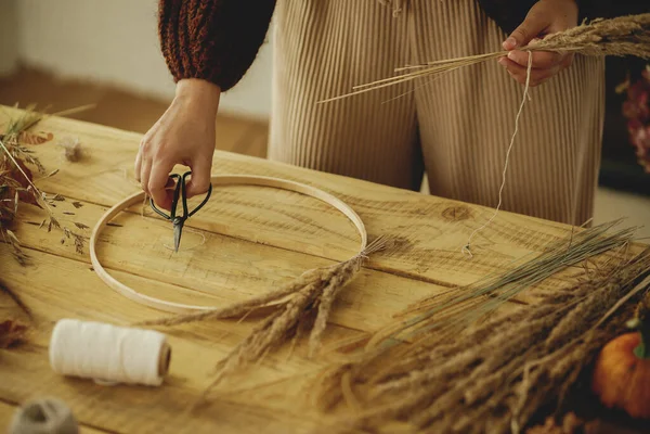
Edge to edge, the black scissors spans 0.055 m.
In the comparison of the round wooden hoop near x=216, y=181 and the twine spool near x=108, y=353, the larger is the round wooden hoop.
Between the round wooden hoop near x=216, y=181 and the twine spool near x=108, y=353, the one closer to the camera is the twine spool.
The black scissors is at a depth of 1.134 m.
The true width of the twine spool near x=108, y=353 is 0.055 m.
